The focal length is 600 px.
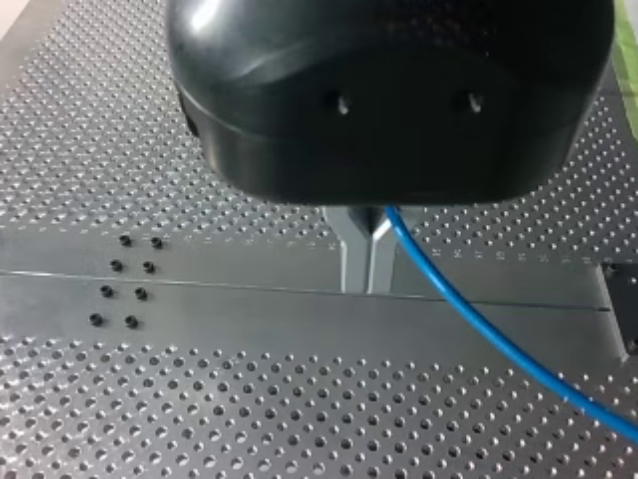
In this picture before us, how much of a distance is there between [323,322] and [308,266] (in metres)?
0.063

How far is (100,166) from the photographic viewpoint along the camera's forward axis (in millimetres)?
648

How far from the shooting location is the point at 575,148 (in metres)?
0.678

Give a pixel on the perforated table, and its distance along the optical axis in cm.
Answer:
(188,398), 47.3 cm

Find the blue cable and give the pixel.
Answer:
[509, 350]

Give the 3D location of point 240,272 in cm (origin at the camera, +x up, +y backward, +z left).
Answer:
(-3.0, -55.6, 7.2)

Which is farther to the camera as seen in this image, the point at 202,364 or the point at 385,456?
the point at 202,364

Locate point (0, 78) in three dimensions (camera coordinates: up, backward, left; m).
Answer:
(0.195, -0.747, 0.387)

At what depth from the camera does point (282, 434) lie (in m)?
0.454

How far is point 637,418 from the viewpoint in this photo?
0.467 m

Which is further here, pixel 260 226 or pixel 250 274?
pixel 260 226

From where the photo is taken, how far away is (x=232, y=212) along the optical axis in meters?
0.607

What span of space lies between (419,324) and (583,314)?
0.145 m

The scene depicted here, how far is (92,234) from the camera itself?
584mm

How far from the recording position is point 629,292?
54.2cm

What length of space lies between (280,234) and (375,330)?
139 millimetres

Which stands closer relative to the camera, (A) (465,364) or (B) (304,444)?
(B) (304,444)

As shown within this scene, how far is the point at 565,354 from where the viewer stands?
0.504 m

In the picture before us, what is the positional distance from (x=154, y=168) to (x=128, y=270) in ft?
0.452
